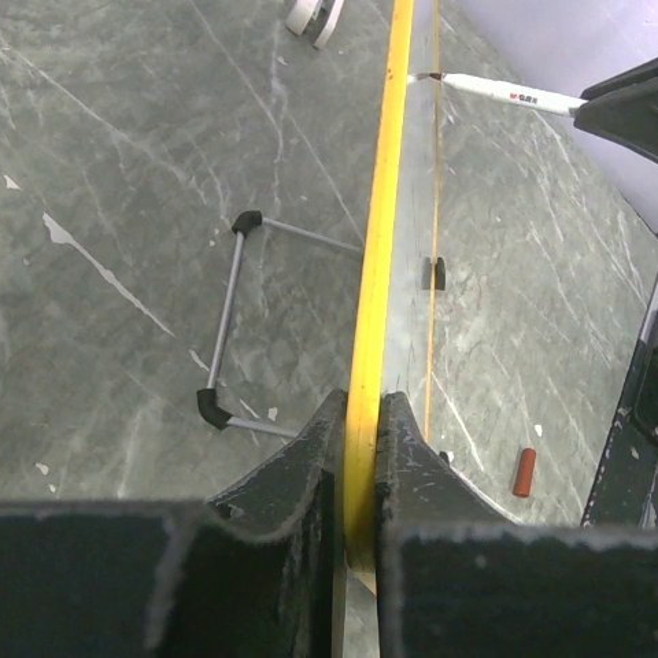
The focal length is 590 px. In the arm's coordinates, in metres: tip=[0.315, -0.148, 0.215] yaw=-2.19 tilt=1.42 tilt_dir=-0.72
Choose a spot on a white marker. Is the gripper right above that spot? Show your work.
White marker: at (507, 92)
Spot straight below the gripper: (156, 529)
Error right in the picture ≈ 0.096 m
Error up in the picture ≈ 0.208 m
Picture right, in the arm's axes = (cos(yaw), sin(yaw)) = (cos(-2.19), sin(-2.19)) = (-0.580, -0.814)
Picture up, in the arm's axes = (-sin(yaw), cos(yaw)) = (0.814, -0.580)
Move = error right × picture right + error up × picture up = 0.096 × (-0.580, -0.814) + 0.208 × (0.814, -0.580) = (0.114, -0.199) m
Target = tip + move = (0.315, -0.148) + (0.114, -0.199) = (0.429, -0.347) m
Distance to move = √(0.114² + (-0.199)²) = 0.229 m
Lined up (within 0.02 m)? 0.229 ≥ 0.02, so no
